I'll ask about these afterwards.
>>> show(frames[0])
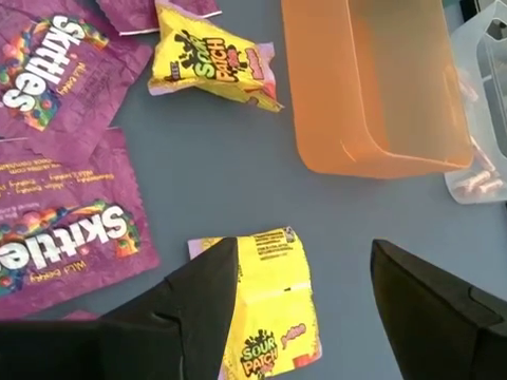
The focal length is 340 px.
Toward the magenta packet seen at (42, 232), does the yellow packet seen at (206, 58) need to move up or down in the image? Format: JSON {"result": "down"}
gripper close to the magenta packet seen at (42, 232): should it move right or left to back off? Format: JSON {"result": "right"}
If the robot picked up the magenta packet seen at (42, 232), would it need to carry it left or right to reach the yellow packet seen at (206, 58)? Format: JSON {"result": "right"}
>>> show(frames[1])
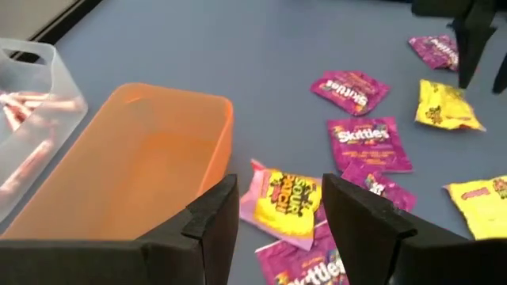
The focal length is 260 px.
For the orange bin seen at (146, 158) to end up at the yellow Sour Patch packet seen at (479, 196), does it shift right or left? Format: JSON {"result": "right"}
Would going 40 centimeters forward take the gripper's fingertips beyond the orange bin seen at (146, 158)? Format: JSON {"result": true}
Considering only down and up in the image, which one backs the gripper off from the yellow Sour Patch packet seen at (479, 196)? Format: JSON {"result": "up"}
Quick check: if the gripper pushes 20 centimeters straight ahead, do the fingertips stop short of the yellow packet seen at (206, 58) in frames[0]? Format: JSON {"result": false}
